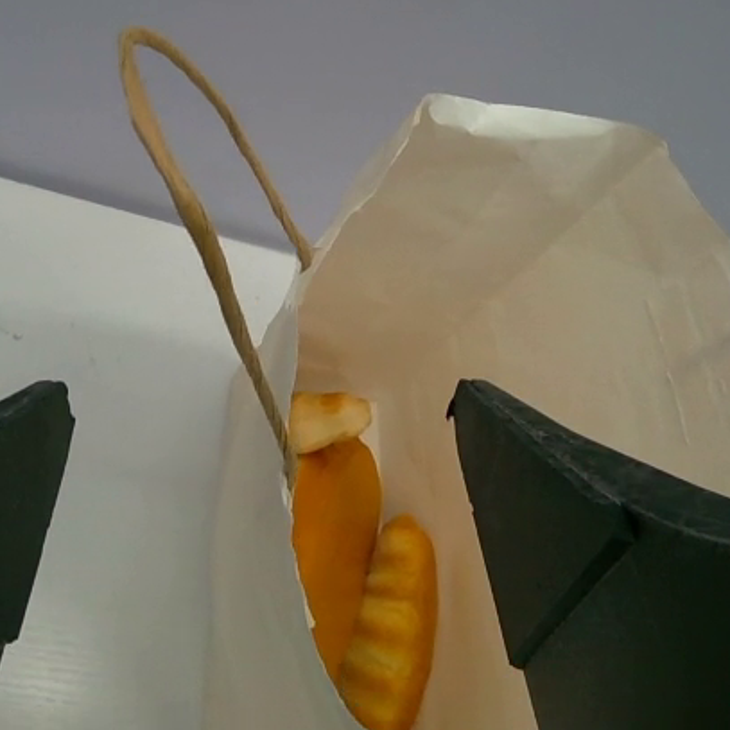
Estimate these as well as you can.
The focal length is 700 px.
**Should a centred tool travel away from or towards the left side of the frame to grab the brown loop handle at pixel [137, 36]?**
Towards.

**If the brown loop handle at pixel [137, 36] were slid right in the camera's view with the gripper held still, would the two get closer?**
Yes.

